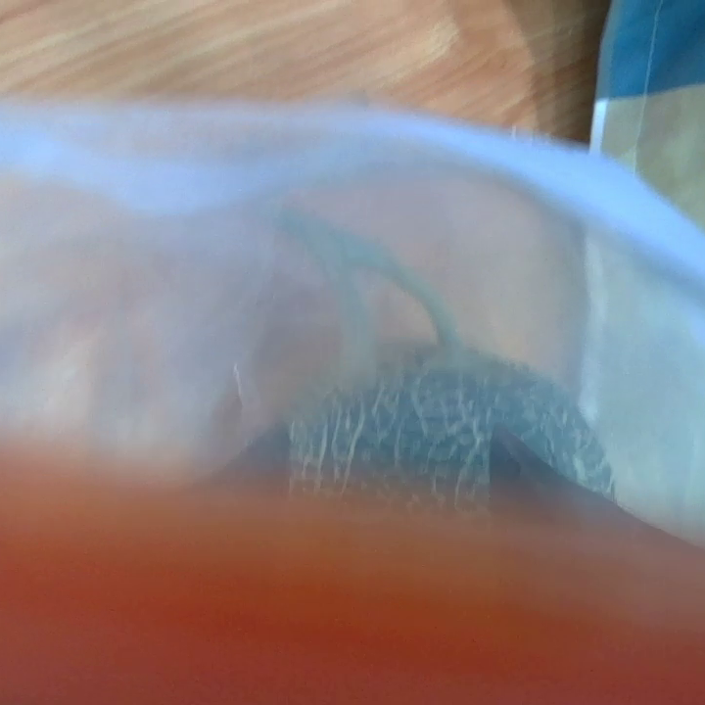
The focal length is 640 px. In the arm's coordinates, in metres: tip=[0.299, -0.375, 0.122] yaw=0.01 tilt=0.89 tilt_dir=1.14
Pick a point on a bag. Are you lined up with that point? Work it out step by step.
Bag: at (41, 280)
Spot straight below the gripper: (263, 385)
Error right in the image ≈ -0.074 m
Error up in the image ≈ 0.038 m
Image right, in the arm's axes = (cos(yaw), sin(yaw)) = (cos(0.01), sin(0.01)) = (1.000, 0.010)
Image up, in the arm's axes = (-sin(yaw), cos(yaw)) = (-0.010, 1.000)
Move = error right × image right + error up × image up = -0.074 × (1.000, 0.010) + 0.038 × (-0.010, 1.000) = (-0.074, 0.037) m
Target = tip + move = (0.299, -0.375) + (-0.074, 0.037) = (0.225, -0.338) m
Distance to move = √((-0.074)² + 0.037²) = 0.083 m
Lined up (within 0.02 m)? 0.083 ≥ 0.02, so no
